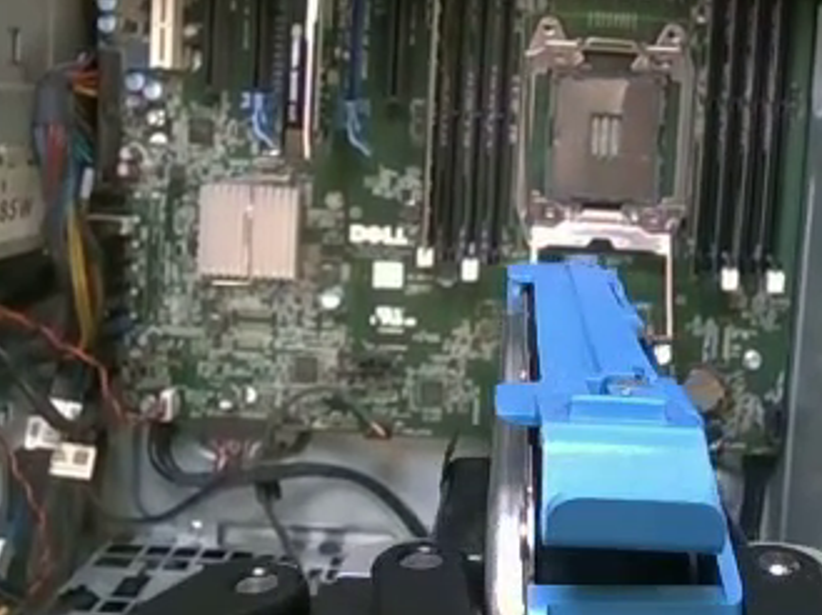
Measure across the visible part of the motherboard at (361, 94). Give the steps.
True size ≈ 31.8 cm
Endpoints: (105, 84), (804, 114)
Apparent size = sqrt((804 - 105)^2 + (114 - 84)^2) = 700 px
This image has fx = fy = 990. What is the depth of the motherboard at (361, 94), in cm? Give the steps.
Depth = focal length * true size / apparent size = 990 * 31.8 / 700 = 45.0 cm
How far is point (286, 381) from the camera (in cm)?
46.4
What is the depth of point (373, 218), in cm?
45.6
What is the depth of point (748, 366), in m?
0.460
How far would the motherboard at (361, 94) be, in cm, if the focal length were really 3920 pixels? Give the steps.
Depth = focal length * true size / apparent size = 3920 * 31.8 / 700 = 178.1 cm
